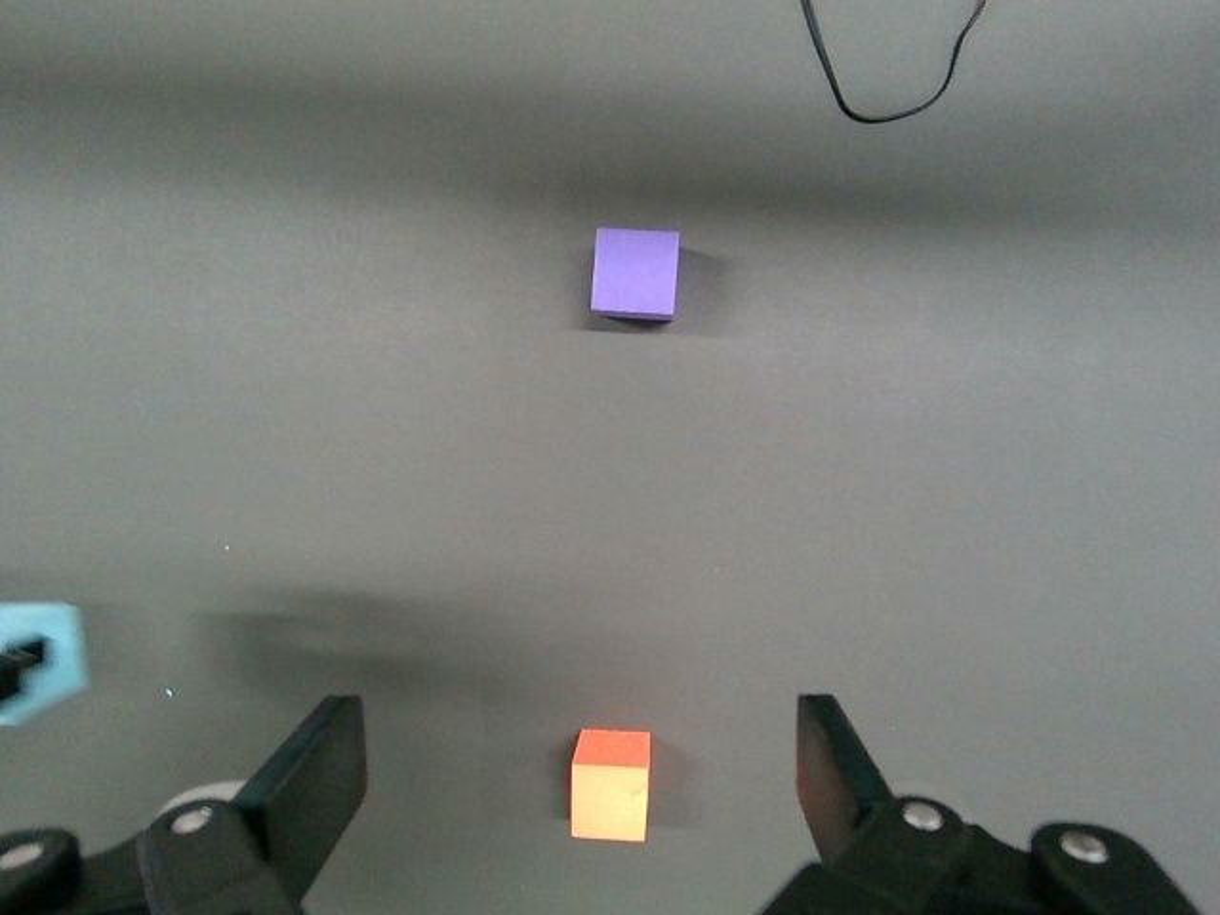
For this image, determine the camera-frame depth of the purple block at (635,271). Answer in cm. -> 53.4 centimeters
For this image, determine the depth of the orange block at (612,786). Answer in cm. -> 58.0 centimeters
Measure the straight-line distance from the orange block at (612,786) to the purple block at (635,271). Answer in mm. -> 397 millimeters
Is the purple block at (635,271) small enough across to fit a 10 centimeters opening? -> Yep
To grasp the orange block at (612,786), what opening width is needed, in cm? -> 6.3 centimeters
